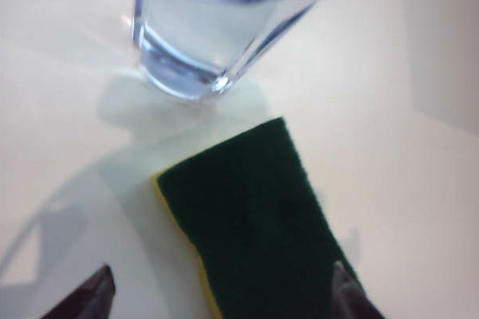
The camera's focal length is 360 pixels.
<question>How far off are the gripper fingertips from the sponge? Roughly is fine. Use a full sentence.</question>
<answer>The sponge lies roughly 3 inches from the fingertips.</answer>
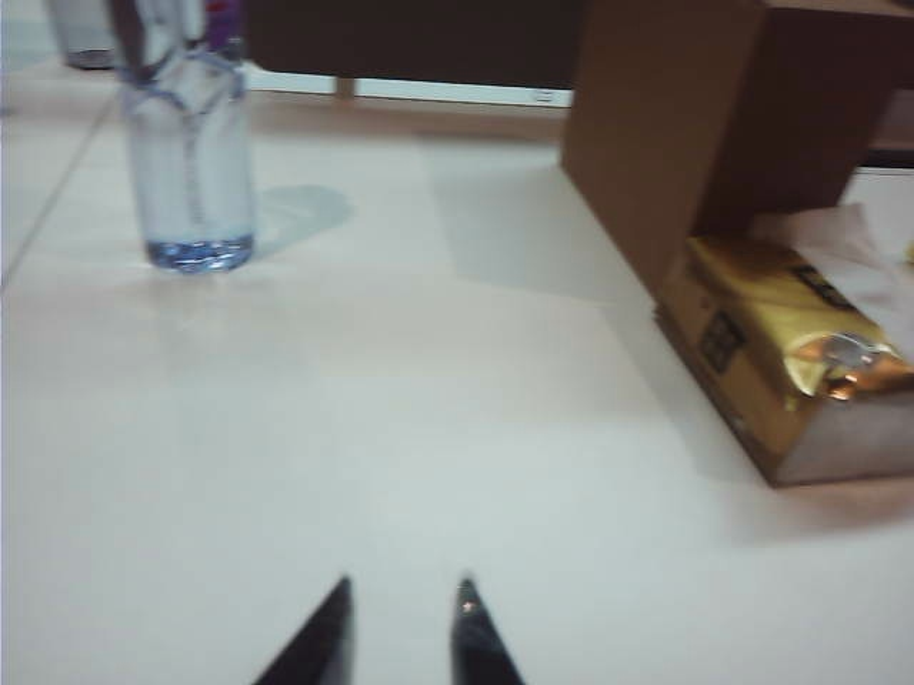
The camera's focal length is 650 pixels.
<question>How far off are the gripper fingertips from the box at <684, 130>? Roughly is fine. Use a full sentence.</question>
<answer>The box at <684, 130> lies roughly 14 inches from the fingertips.</answer>
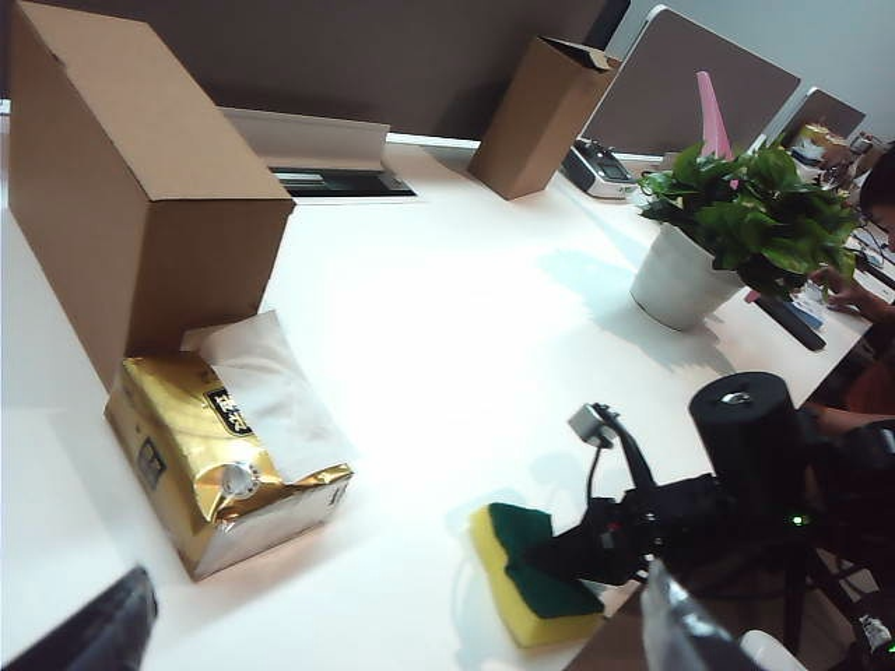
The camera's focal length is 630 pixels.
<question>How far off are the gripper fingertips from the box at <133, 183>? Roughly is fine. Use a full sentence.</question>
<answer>The box at <133, 183> lies roughly 13 inches from the fingertips.</answer>
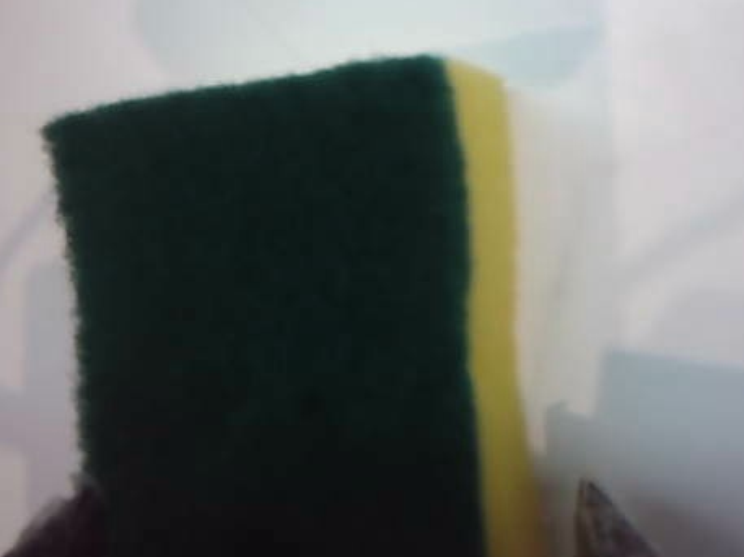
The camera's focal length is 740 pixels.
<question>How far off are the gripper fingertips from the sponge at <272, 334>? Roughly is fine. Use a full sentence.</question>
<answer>The sponge at <272, 334> lies roughly 1 inch from the fingertips.</answer>
